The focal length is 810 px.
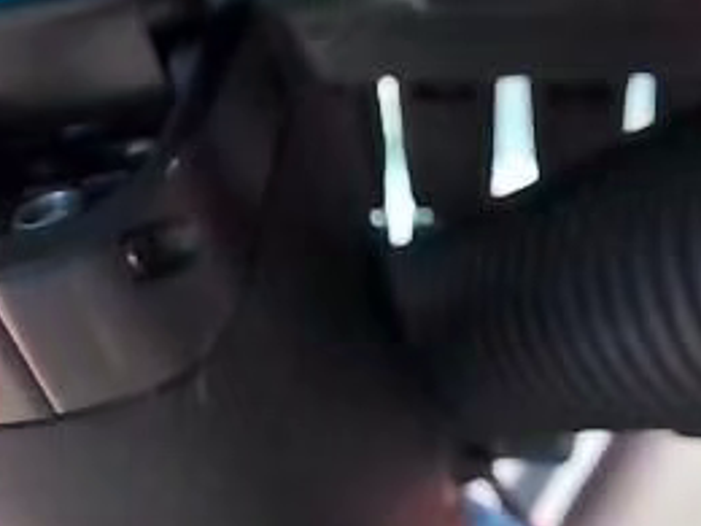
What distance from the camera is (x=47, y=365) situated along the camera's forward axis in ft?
0.211

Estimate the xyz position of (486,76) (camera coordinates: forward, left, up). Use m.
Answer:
(0.075, -0.013, 0.017)

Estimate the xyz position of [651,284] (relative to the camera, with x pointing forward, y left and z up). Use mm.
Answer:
(68, -26, -2)

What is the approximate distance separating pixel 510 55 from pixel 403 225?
0.027 metres

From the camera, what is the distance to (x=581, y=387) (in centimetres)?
7.4

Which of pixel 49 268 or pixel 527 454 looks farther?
pixel 527 454

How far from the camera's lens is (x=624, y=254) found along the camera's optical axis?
0.230 ft

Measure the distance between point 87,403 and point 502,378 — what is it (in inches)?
1.47

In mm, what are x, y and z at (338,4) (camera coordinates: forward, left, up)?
(67, 1, 20)

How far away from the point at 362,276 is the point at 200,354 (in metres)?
0.020

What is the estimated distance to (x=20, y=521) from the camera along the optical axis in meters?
0.073

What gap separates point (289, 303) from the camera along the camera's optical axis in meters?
0.069

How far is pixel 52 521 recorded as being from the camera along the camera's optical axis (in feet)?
0.237

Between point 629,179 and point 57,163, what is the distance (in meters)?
0.047

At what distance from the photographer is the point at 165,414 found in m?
0.065

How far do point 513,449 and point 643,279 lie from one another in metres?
0.027

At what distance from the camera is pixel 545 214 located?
0.256 ft

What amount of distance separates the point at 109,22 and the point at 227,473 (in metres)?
0.035

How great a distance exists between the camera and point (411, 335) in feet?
0.273
